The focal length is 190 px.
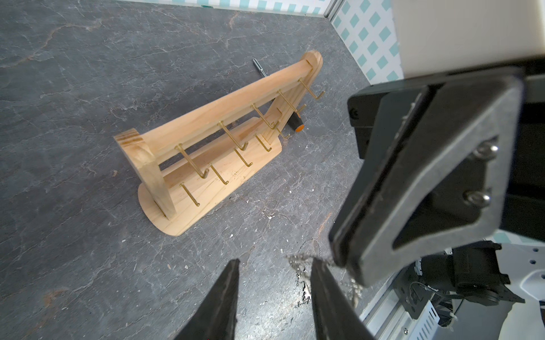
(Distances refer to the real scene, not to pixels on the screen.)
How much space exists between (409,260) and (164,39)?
49.9 cm

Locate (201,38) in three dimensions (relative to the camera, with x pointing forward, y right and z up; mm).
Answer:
(424, -165, 263)

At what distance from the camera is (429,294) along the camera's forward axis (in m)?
0.394

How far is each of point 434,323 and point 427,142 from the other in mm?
519

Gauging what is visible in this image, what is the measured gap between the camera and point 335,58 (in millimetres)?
619

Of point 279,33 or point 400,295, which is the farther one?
point 279,33

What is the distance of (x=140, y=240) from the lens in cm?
25.3

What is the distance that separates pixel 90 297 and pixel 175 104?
276 millimetres

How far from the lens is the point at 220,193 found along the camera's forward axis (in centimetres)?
30.5

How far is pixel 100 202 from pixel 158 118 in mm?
145

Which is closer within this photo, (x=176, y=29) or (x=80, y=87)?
(x=80, y=87)

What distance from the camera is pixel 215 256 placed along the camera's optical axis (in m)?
0.280

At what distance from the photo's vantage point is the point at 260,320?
0.273m

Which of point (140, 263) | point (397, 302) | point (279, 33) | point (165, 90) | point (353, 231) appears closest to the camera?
point (353, 231)

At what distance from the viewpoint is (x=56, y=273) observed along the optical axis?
0.213 metres

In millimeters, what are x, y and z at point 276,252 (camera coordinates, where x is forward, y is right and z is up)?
(316, 3, -137)

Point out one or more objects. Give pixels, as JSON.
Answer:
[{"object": "chain", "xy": [301, 260]}]

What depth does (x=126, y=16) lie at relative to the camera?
0.370 m
